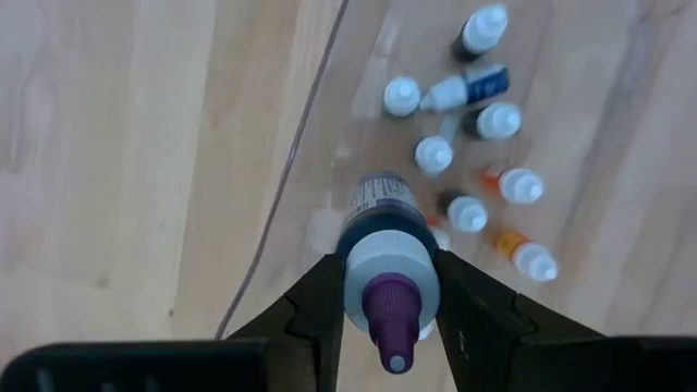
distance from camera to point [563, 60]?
8.1 in

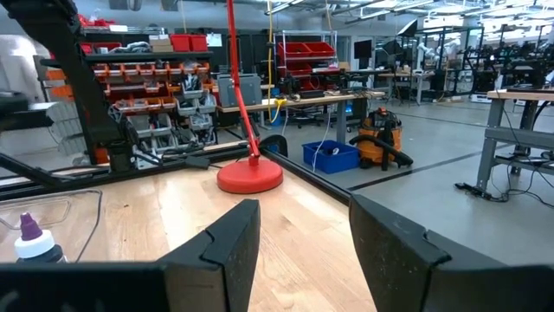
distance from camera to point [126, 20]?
162.7 in

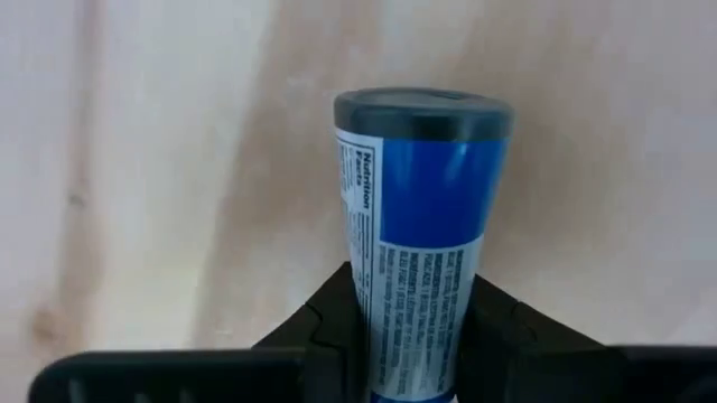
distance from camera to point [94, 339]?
5.2 in

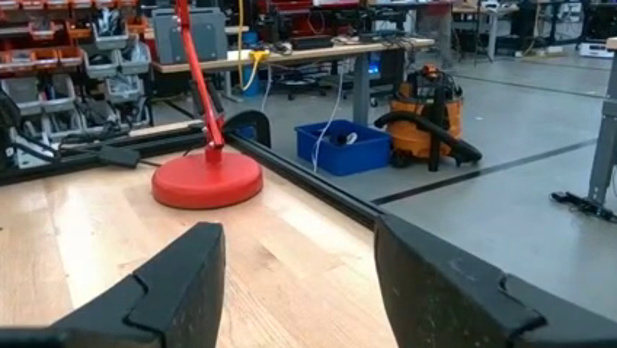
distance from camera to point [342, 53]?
102.9 in

